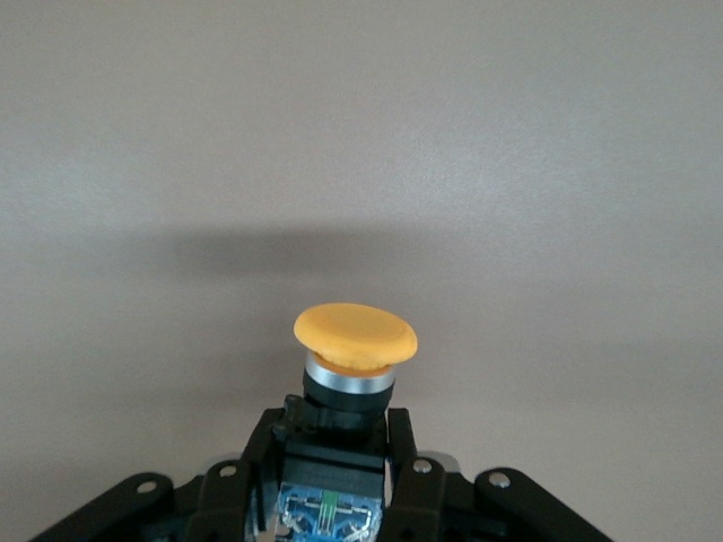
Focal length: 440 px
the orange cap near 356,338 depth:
13.1 centimeters
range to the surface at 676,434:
26.4 centimeters
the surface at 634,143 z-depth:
24.2 centimeters
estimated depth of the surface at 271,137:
25.3 centimeters
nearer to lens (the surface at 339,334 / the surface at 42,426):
the surface at 339,334
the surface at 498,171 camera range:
24.8 centimeters
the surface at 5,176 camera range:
26.6 centimeters
